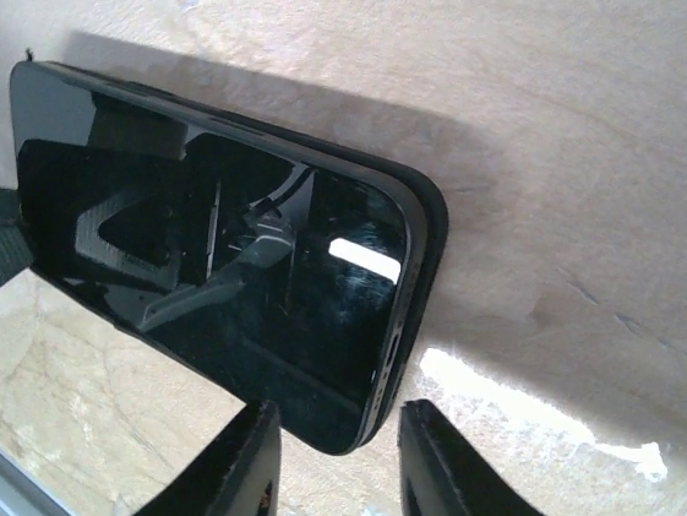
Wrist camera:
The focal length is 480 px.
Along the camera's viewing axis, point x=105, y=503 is 0.21 m out.
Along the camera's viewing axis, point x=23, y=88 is 0.15 m out.
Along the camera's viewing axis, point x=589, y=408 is 0.10 m out.
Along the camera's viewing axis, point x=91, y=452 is 0.21 m out.
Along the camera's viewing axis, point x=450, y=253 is 0.11 m out.
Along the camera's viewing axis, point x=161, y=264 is 0.13 m out.
